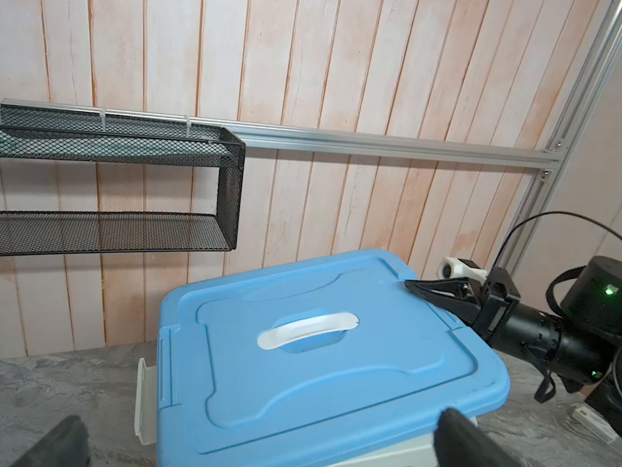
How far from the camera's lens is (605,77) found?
0.789m

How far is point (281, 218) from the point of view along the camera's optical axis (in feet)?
2.130

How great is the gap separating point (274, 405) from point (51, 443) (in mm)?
277

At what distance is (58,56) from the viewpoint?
40.5cm

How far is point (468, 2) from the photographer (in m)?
0.644

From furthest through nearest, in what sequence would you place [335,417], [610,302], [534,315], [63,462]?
[534,315], [610,302], [335,417], [63,462]

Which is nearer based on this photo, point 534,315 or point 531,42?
point 534,315

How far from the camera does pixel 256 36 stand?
51.1 centimetres

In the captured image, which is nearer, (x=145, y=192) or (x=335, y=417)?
(x=335, y=417)

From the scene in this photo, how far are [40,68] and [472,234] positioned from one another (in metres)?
0.886

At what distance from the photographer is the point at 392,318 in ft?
1.370

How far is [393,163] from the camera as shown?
0.715m

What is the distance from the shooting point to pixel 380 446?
321 millimetres

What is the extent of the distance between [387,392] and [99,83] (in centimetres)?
49.1

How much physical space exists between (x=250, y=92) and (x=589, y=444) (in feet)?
2.540

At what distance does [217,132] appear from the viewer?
478 millimetres

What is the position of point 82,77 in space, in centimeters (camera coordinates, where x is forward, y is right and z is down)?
(42.5, -30.3, -19.3)

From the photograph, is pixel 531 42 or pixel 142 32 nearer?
pixel 142 32

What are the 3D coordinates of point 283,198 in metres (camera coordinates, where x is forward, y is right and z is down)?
(0.637, -0.054, -0.058)

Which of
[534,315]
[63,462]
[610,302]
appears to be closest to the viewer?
[63,462]

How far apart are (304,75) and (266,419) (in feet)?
1.530

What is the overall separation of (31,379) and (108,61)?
18.15 inches

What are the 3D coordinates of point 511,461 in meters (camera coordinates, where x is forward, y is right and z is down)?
(0.080, 0.041, 0.044)
